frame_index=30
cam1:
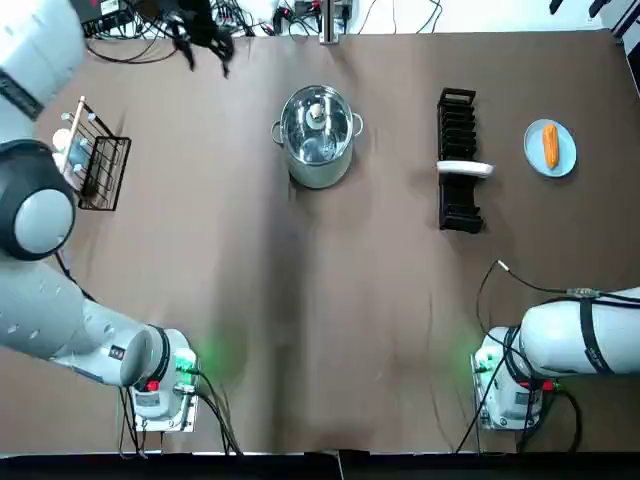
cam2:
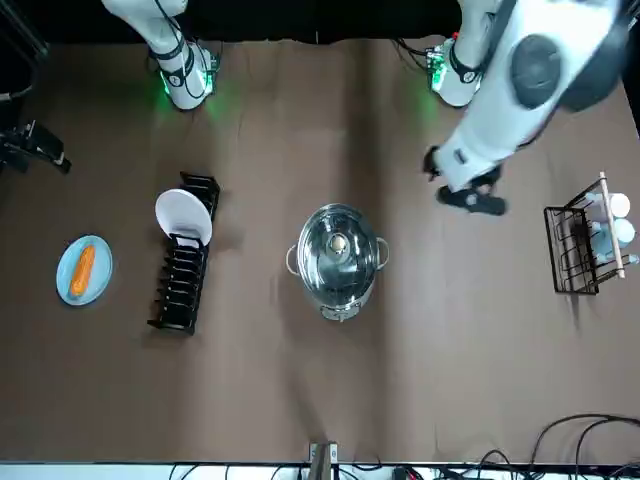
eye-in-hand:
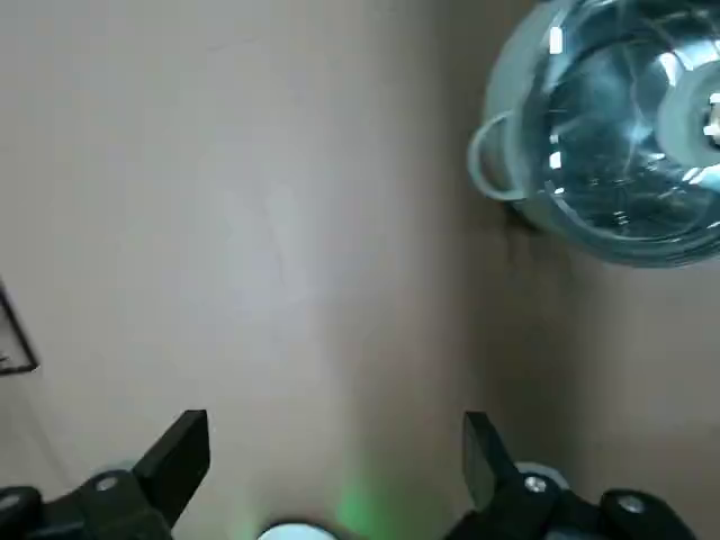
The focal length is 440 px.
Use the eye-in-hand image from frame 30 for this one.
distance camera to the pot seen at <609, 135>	35 cm
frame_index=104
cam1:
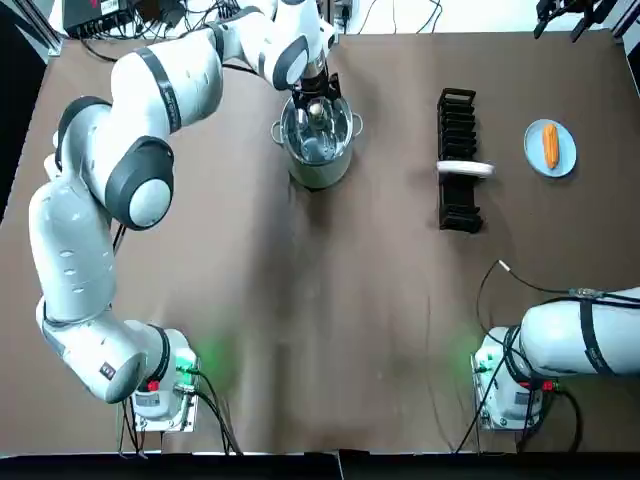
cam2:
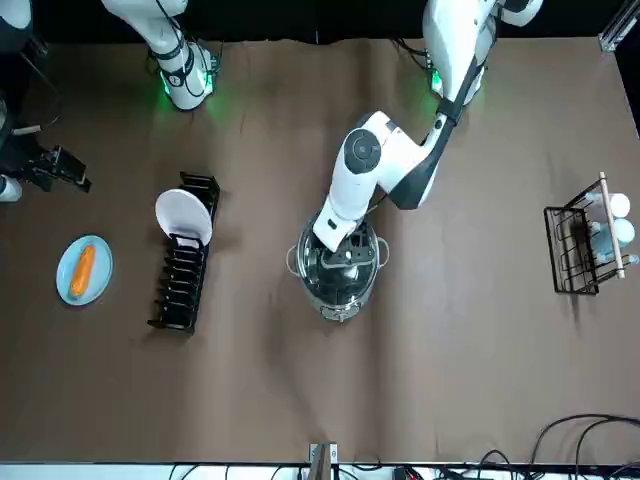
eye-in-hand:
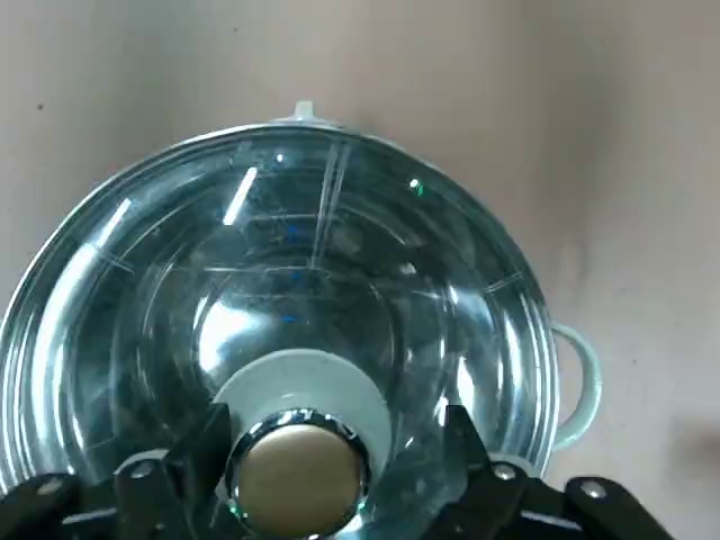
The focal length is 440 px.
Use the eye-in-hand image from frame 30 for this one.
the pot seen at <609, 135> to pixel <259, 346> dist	45 cm
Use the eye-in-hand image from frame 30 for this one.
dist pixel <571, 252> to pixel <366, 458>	39 cm
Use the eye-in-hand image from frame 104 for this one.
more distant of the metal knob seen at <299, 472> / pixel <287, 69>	pixel <287, 69>
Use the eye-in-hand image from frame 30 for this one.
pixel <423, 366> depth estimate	56 cm
